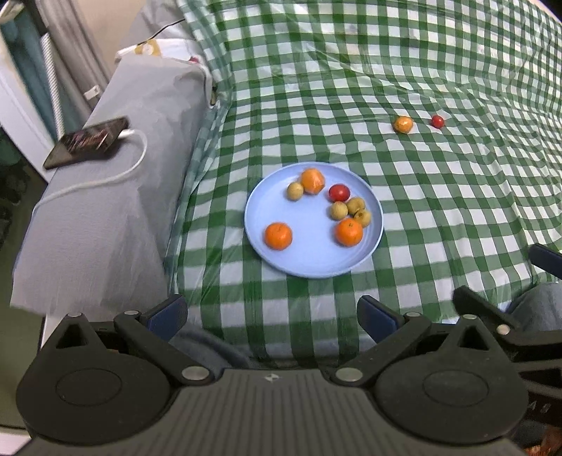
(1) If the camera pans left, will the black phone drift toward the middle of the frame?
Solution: Yes.
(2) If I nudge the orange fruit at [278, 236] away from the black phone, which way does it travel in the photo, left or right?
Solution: Right.
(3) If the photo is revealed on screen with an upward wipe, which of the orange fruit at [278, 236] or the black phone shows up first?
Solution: The orange fruit.
